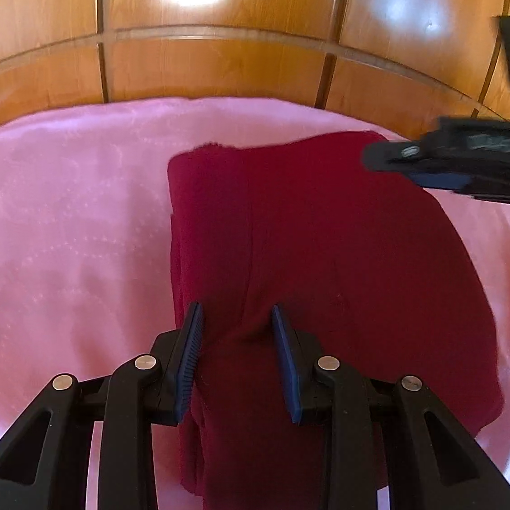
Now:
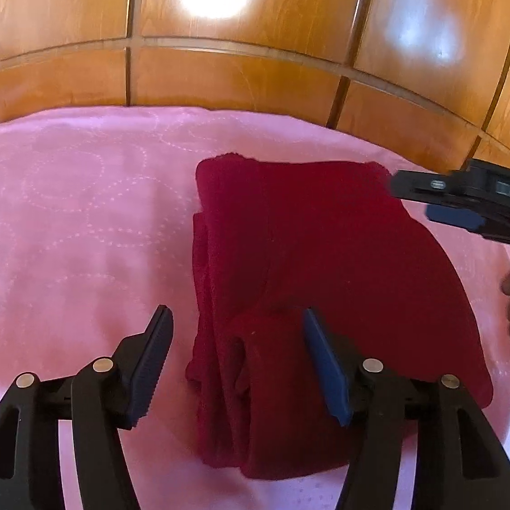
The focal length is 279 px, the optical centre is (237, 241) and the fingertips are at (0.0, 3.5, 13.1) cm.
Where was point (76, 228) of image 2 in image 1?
[51, 240]
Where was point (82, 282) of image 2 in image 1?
[58, 299]
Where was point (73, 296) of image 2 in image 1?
[50, 315]
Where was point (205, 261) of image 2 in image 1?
[180, 266]
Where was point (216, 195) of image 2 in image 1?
[189, 192]
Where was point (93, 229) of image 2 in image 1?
[67, 240]
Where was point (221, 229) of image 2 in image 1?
[195, 229]
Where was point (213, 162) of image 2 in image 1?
[186, 157]
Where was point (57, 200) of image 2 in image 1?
[32, 212]
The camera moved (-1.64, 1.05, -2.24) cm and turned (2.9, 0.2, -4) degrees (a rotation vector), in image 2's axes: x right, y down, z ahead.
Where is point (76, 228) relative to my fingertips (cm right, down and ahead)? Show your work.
Match in image 1: (51, 240)
Lens distortion: too large to triangulate
Depth by eye: about 23.6 cm
Right of the camera: about -15.5 cm
Down from the camera: about -1.3 cm
From the fingertips = (right, down, depth) - fingertips = (-15.5, -1.3, 23.6) - (0.0, 3.5, 13.1) = (-15.5, -4.8, 10.5) cm
If I closed now, would that point be between the fingertips? no
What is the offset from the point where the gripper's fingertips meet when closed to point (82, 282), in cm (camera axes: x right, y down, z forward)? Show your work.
Match in image 1: (58, 299)
Lens distortion: too large to triangulate
Depth by eye: about 19.9 cm
Right of the camera: about -12.6 cm
Down from the camera: about 3.3 cm
From the fingertips = (right, down, depth) - fingertips = (-12.6, 3.3, 19.9) - (0.0, 3.5, 13.1) = (-12.6, -0.2, 6.8) cm
If I closed now, would that point be between the fingertips? no
